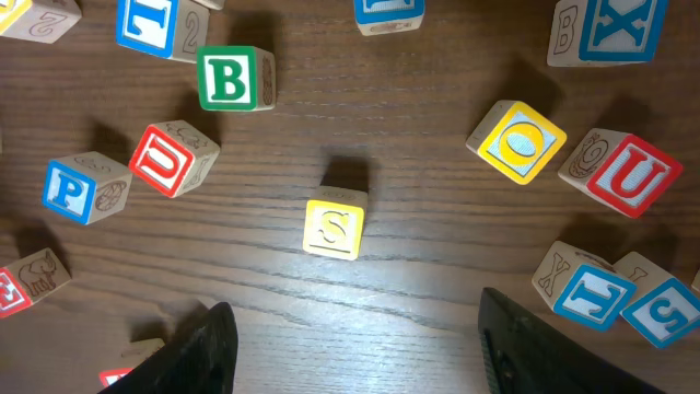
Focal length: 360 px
Prompt: How wide should I open the fingers to get around the blue-edged block @ x=69, y=187, in cm? Tell me briefly.
Response: 2.9 cm, roughly.

Prompt: Give me the width of the yellow cube @ x=516, y=140, please. Report lengths in cm. Tell me briefly.
Response: Maybe 3.6 cm.

Prompt: Tell me how far it is between the blue-edged block @ x=69, y=187 and the yellow cube @ x=516, y=140. Report lengths in cm. Tell me briefly.
Response: roughly 23.8 cm

